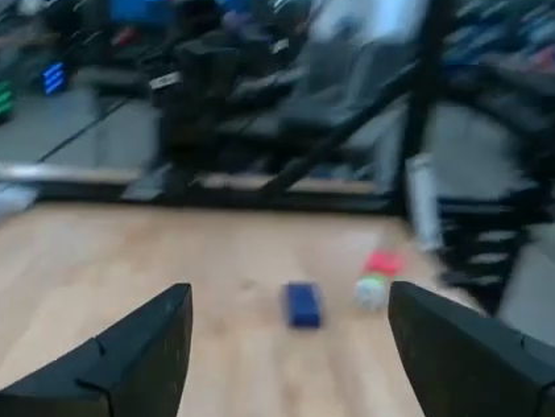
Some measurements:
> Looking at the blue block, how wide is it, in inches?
Roughly 1.5 inches
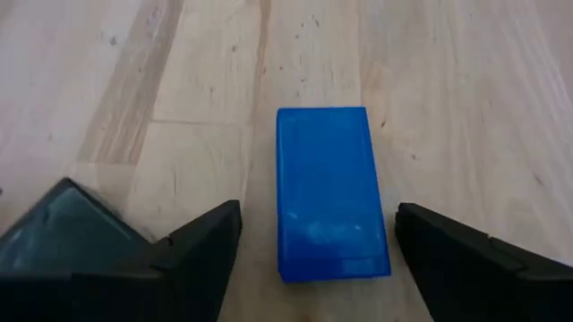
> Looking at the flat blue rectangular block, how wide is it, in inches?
Roughly 1.3 inches
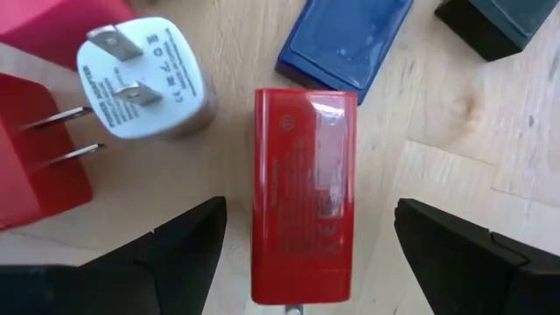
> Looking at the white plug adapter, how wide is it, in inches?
Roughly 1.2 inches
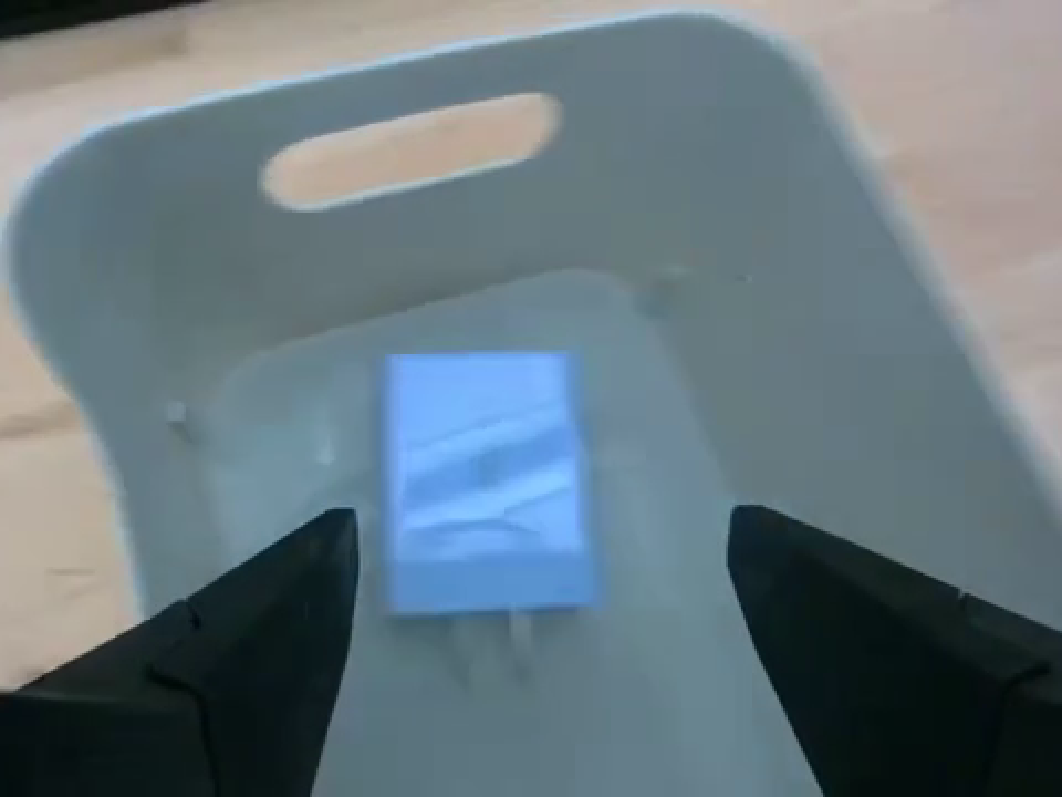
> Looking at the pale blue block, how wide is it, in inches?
Roughly 1.6 inches
